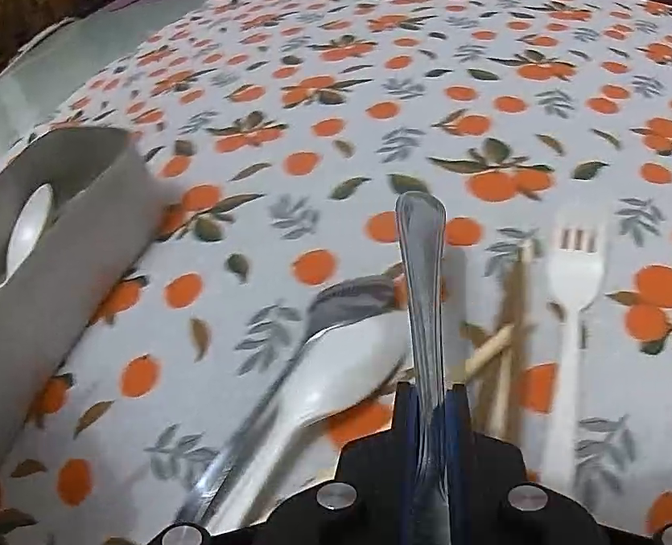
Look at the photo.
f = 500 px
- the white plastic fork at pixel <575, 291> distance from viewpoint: 0.187m
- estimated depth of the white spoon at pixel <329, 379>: 0.172m
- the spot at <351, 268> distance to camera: 0.224m
